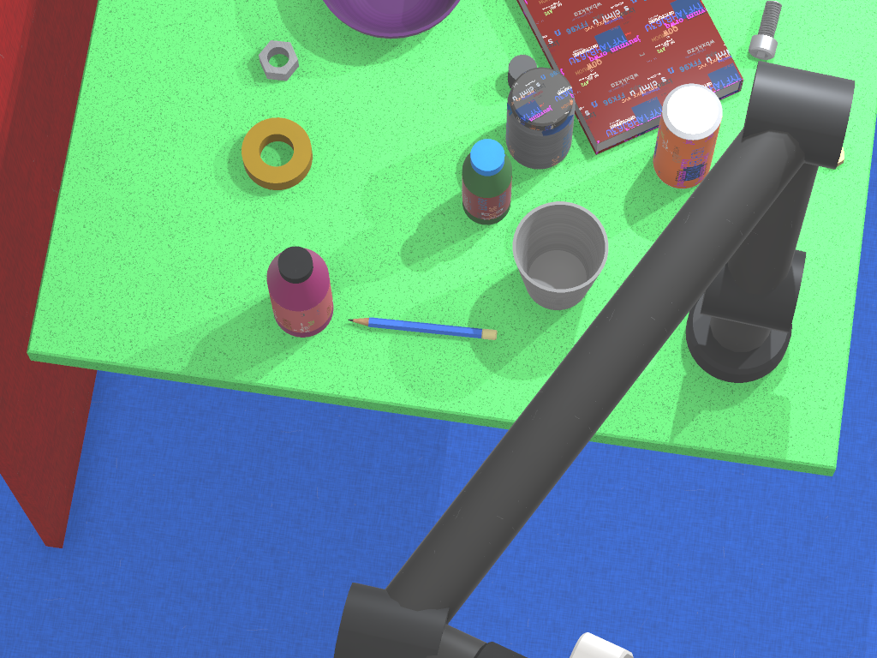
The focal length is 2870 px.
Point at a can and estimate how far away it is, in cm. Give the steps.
Position in the image: (687, 135)
Edge pixels: (658, 130), (715, 141)
Size in the image = sqrt((715 - 658)^2 + (141 - 130)^2) = 58 px
Real size ≈ 5.2 cm
Depth = focal length * real size / size in the image = 2870 * 5.2 / 58 = 257.3 cm
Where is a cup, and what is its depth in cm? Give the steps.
Position in the image: (559, 253)
Edge pixels: (529, 293), (585, 209)
Size in the image = sqrt((585 - 529)^2 + (293 - 209)^2) = 101 px
Real size ≈ 8.9 cm
Depth = focal length * real size / size in the image = 2870 * 8.9 / 101 = 252.9 cm
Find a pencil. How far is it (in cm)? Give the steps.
Position in the image: (427, 327)
Edge pixels: (348, 319), (496, 335)
Size in the image = sqrt((496 - 348)^2 + (335 - 319)^2) = 149 px
Real size ≈ 13.5 cm
Depth = focal length * real size / size in the image = 2870 * 13.5 / 149 = 260.0 cm
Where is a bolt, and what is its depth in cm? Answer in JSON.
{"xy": [766, 32], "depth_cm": 265.8}
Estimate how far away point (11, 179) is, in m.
2.789
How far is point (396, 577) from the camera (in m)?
2.190
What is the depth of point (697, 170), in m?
2.590
